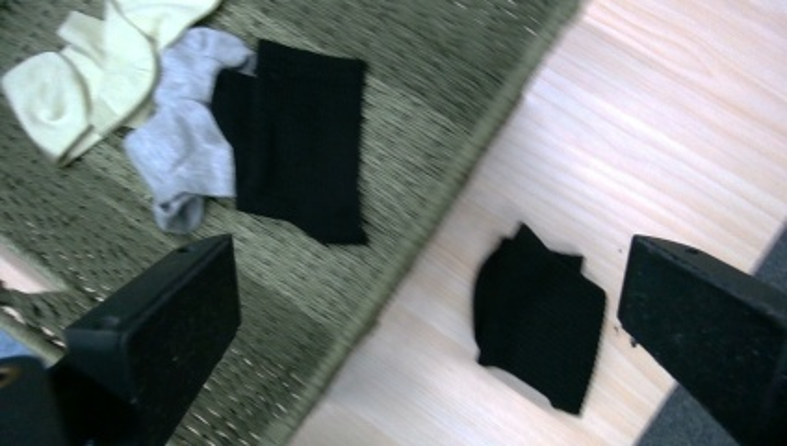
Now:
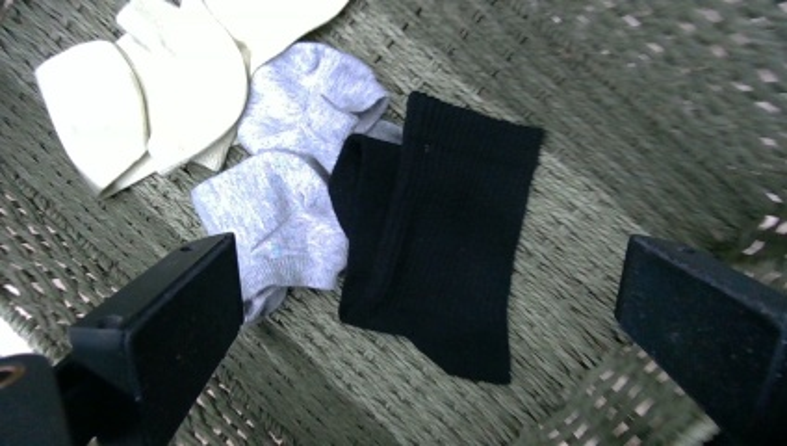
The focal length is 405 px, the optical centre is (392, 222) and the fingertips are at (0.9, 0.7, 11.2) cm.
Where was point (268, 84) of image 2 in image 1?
[171, 60]
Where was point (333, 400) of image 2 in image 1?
[250, 288]
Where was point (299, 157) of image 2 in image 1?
[194, 100]
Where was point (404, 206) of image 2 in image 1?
[263, 116]
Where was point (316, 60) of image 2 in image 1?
[203, 39]
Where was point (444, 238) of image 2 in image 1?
[301, 141]
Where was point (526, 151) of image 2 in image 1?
[351, 74]
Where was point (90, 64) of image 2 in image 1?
[42, 71]
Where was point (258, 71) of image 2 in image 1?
[164, 53]
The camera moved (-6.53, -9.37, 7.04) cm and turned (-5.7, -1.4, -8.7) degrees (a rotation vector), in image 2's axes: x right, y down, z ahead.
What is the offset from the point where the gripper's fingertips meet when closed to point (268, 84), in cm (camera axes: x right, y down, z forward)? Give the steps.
Same point in image 1: (171, 60)
Lens distortion: small
Corrected for the turn = (171, 60) rotated by (5.7, 1.4, 8.7) degrees = (204, -19)
Disparity in y = -19 - 84 = -103 px
Pixels from centre = -19 - 222 = -241 px
Depth = (focal length * move down - pixels from centre * move ahead) / disparity = (405 * (-9.37) - (-241) * 7.04) / (-103) = (-3794.85 - (-1696.64)) / (-103) = -2098.21 / (-103) = 20.4 cm
Right of the camera = (x - centre x) * depth / focal length = (268 - 392) * 20.4 / 405 = -6.2 cm
Down from the camera = (y - centre y) * depth / focal length = (84 - 222) * 20.4 / 405 = -7.0 cm
Offset = (right, down, depth) - fingertips = (-6.2, -7.0, 20.4) - (0.9, 0.7, 11.2) = (-7.1, -7.7, 9.2) cm
Would closing now pinch that exact spot? no
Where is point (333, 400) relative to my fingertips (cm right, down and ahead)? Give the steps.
Same point in image 1: (250, 288)
Lens distortion: small
Corrected for the turn = (250, 288) rotated by (5.7, 1.4, 8.7) degrees = (257, 226)
Disparity in y = 226 - 400 = -174 px
Pixels from centre = 226 - 222 = 4 px
Depth = (focal length * move down - pixels from centre * move ahead) / disparity = (405 * (-9.37) - 4 * 7.04) / (-174) = (-3794.85 - 28.16) / (-174) = -3823.01 / (-174) = 22.0 cm
Right of the camera = (x - centre x) * depth / focal length = (333 - 392) * 22.0 / 405 = -3.2 cm
Down from the camera = (y - centre y) * depth / focal length = (400 - 222) * 22.0 / 405 = 9.7 cm
Offset = (right, down, depth) - fingertips = (-3.2, 9.7, 22.0) - (0.9, 0.7, 11.2) = (-4.1, 9.0, 10.8) cm
Would closing now pinch that exact spot? no
